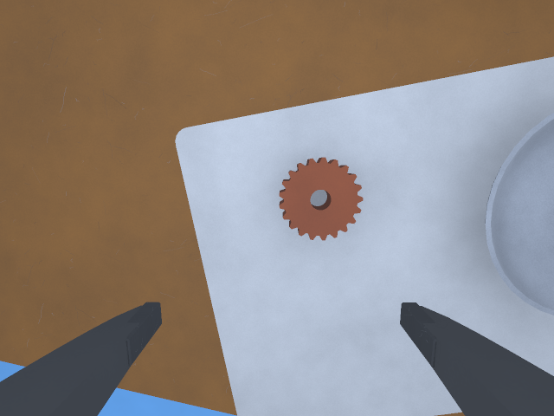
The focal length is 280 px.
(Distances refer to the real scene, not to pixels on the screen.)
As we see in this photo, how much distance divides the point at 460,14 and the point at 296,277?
0.192 meters

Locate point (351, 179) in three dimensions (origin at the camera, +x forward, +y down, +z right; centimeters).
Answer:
(16.7, -1.7, 4.5)

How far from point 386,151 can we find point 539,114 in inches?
3.76

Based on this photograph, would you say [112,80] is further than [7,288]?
No

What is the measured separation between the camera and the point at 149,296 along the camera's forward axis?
20.1 cm

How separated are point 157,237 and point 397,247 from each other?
16.6 centimetres

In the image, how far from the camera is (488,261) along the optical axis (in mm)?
189

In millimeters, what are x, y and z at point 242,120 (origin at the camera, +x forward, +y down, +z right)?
(179, -57, -22)

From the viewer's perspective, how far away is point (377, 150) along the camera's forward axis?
0.590 feet

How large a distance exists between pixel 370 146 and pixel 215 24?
4.83 inches

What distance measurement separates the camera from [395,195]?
18.4 centimetres

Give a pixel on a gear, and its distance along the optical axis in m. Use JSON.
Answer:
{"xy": [333, 205], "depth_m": 0.170}

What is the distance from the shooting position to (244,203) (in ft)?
0.616

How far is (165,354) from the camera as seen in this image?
208 mm

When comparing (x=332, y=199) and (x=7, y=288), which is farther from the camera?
(x=7, y=288)

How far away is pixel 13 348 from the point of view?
0.211 m

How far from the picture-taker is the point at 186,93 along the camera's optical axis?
0.585 ft
